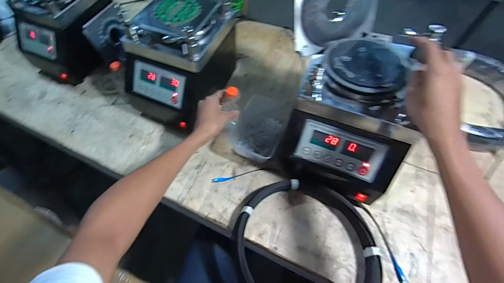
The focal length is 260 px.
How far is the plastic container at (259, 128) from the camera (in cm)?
68.8
